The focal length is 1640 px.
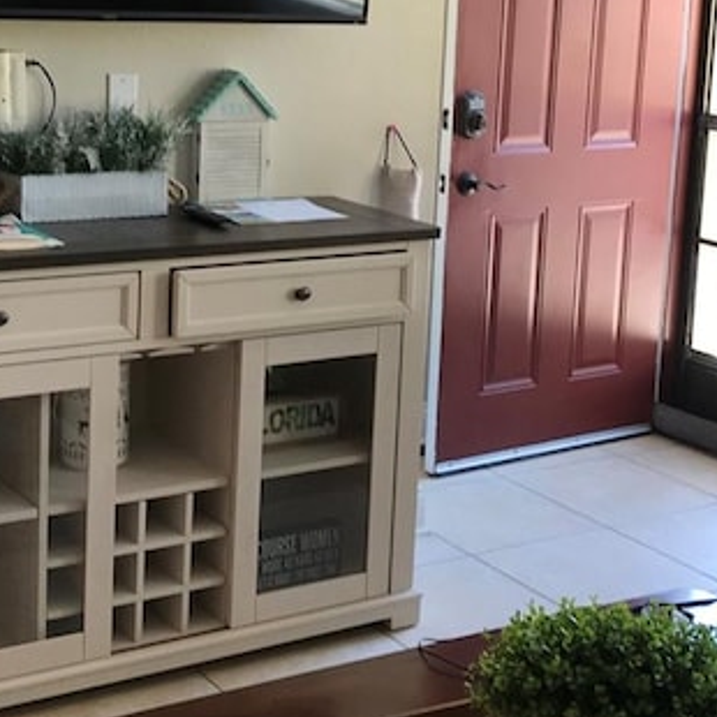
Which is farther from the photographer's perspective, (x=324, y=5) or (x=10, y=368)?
(x=324, y=5)

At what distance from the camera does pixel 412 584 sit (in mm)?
3624

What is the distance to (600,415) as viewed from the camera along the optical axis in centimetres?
481

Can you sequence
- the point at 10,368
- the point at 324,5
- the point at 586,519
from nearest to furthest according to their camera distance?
the point at 10,368 < the point at 324,5 < the point at 586,519

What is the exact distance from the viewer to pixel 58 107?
330cm

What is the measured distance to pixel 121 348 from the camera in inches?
118

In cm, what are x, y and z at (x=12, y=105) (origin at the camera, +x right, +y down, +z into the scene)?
(-68, -49, 317)

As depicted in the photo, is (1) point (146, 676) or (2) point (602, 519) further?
(2) point (602, 519)

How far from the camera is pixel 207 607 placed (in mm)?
3332

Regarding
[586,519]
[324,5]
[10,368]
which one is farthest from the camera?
[586,519]

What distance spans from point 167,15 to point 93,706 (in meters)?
1.35

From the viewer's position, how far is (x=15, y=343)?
9.45 ft

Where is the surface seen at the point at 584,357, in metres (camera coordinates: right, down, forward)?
(0.65, 0.00, 4.72)

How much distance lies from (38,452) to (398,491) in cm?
80

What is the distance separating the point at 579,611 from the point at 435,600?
1942mm

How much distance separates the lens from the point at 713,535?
4.15 m

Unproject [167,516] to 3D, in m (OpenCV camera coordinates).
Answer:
(-0.37, 0.31, 3.24)

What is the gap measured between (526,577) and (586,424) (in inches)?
41.6

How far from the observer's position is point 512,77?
4343 mm

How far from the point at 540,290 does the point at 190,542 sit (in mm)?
1681

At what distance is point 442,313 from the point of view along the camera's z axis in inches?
173

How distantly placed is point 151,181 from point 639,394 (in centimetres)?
211

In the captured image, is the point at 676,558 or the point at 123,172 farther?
the point at 676,558
